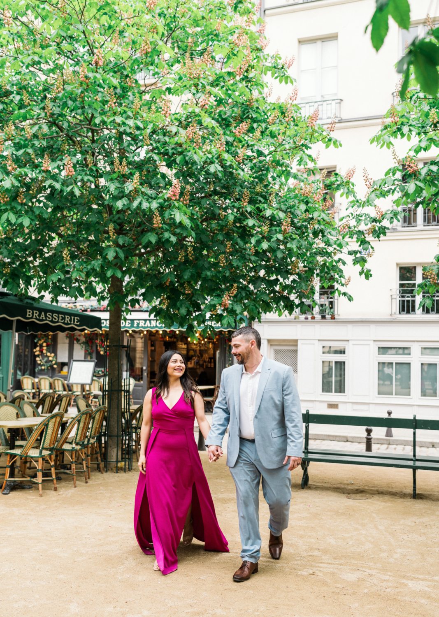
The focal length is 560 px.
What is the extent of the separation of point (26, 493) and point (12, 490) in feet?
0.92

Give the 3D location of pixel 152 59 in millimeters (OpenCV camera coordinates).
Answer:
(-1075, -3993, 9016)

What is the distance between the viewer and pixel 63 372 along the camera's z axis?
23312 millimetres

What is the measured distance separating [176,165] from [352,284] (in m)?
12.1

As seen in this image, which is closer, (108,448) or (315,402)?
(108,448)

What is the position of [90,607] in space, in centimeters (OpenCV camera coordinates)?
(-93, 216, 406)

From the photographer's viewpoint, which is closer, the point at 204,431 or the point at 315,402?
the point at 204,431

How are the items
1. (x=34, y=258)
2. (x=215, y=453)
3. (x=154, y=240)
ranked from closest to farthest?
(x=215, y=453) → (x=154, y=240) → (x=34, y=258)

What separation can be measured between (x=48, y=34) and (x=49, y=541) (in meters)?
7.26

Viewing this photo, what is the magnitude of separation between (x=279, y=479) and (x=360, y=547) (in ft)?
5.42

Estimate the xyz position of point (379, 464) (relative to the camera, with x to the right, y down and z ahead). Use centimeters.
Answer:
(231, 225, 813)

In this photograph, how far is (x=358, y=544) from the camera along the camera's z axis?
5.73 meters

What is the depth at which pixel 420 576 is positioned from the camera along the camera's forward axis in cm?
481

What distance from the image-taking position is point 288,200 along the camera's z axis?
31.2 ft

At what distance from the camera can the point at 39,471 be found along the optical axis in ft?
26.2

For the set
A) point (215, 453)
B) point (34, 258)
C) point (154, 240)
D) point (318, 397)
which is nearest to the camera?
point (215, 453)

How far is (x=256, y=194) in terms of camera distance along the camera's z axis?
31.6 ft

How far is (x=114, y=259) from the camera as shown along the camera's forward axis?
8.75m

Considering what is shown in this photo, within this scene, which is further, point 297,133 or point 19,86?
point 297,133

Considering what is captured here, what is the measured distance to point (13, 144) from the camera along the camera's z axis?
26.9 feet

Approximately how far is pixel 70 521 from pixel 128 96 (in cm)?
662

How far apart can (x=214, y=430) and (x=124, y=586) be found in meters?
1.40

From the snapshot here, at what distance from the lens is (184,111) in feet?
29.9
